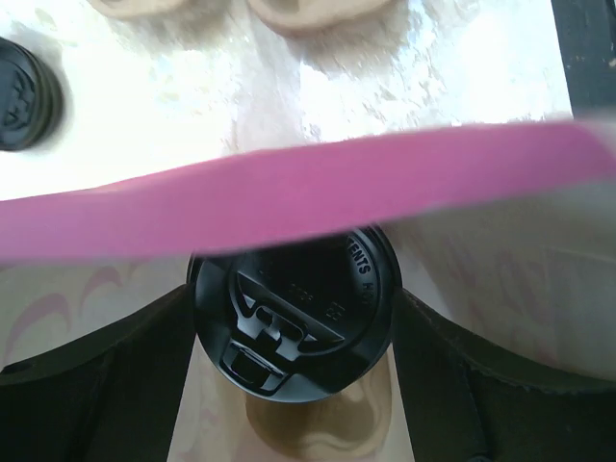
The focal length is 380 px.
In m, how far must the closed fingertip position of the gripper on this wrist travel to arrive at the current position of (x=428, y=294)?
0.171

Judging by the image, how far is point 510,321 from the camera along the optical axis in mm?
278

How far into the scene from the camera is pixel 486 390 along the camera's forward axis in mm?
67

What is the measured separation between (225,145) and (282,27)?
10.8 centimetres

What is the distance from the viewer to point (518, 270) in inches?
10.78

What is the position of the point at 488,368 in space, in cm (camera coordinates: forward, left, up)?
(7.4, -3.5, -2.7)

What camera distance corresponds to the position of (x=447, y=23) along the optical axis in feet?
0.825

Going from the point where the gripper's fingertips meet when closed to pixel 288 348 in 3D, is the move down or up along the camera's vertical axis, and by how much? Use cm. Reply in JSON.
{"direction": "down", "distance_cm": 1.9}

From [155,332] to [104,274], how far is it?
27.3 centimetres

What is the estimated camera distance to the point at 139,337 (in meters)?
0.094

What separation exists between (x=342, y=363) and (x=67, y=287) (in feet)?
1.003

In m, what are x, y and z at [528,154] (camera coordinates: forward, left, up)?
(0.257, -0.148, 0.055)

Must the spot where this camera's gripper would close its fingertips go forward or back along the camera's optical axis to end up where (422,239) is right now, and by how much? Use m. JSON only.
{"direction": "forward", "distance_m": 0.136}

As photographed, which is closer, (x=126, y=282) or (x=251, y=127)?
(x=251, y=127)

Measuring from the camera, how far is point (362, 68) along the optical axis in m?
0.269

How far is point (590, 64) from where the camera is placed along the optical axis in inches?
9.36

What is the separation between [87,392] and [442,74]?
26.8 centimetres

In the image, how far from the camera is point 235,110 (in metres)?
0.296

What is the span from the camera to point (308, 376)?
5.59 inches

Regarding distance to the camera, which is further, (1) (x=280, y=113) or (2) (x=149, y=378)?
(1) (x=280, y=113)

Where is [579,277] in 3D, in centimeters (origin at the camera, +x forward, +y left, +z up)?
(26.3, -18.8, -3.1)

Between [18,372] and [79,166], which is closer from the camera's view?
[18,372]

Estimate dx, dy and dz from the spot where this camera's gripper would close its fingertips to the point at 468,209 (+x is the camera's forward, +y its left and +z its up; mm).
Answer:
(128, -122, 43)

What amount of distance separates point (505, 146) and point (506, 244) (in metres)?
0.071

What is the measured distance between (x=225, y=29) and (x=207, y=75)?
0.122ft

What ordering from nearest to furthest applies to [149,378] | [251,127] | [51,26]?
1. [149,378]
2. [251,127]
3. [51,26]

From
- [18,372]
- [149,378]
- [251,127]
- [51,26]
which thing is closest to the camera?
[18,372]
